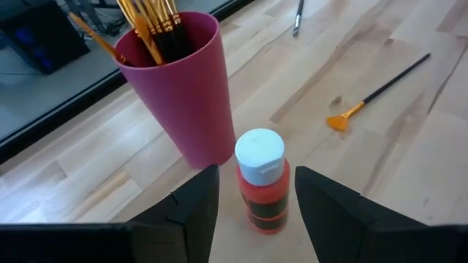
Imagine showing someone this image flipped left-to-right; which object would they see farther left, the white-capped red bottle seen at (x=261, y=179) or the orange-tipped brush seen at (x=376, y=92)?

the orange-tipped brush

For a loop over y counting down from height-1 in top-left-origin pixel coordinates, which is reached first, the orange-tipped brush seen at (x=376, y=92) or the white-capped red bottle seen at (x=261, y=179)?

the white-capped red bottle

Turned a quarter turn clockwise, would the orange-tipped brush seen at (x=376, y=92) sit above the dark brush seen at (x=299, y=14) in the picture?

no

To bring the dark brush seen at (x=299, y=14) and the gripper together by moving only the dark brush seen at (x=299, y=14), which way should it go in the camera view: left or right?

left

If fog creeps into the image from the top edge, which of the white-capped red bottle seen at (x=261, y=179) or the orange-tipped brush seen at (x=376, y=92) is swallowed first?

the orange-tipped brush

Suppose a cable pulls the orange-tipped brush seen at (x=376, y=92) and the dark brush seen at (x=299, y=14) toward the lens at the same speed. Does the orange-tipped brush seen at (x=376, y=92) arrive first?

yes

